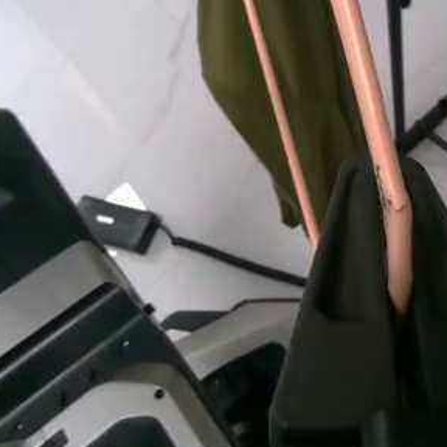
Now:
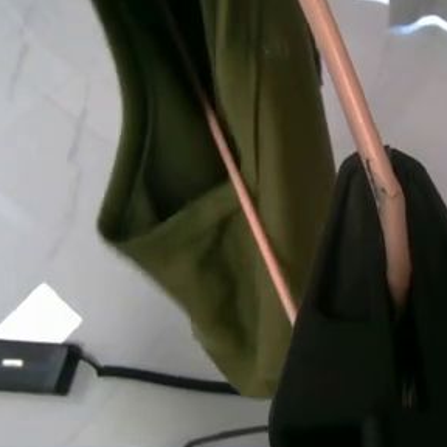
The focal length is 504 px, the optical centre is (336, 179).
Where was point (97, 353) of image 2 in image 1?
[172, 225]
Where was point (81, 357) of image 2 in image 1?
[160, 226]
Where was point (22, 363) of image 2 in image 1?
[112, 222]
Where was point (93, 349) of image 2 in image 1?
[170, 222]
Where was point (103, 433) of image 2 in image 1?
[170, 291]
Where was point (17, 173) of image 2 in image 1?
[125, 63]
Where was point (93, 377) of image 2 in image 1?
[168, 245]
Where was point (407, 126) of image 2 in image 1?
out of view
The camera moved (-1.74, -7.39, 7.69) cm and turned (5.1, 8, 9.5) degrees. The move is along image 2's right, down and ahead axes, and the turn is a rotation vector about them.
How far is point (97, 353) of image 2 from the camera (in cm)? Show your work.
Same point in image 1: (172, 225)
Lens distortion: small
Corrected for the turn = (172, 225) rotated by (-5.1, -8, -9.5) degrees = (102, 309)
Disparity in y = 309 - 353 = -44 px
Pixels from centre = 309 - 179 = 130 px
Depth = (focal length * move down - pixels from centre * move ahead) / disparity = (504 * (-7.39) - 130 * 7.69) / (-44) = (-3724.56 - 999.7) / (-44) = -4724.26 / (-44) = 107.4 cm
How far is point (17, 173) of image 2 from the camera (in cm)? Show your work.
Same point in image 1: (125, 63)
Lens distortion: small
Corrected for the turn = (125, 63) rotated by (-5.1, -8, -9.5) degrees = (26, 147)
Disparity in y = 147 - 173 = -26 px
Pixels from centre = 147 - 179 = -32 px
Depth = (focal length * move down - pixels from centre * move ahead) / disparity = (504 * (-7.39) - (-32) * 7.69) / (-26) = (-3724.56 - (-246.08)) / (-26) = -3478.48 / (-26) = 133.8 cm
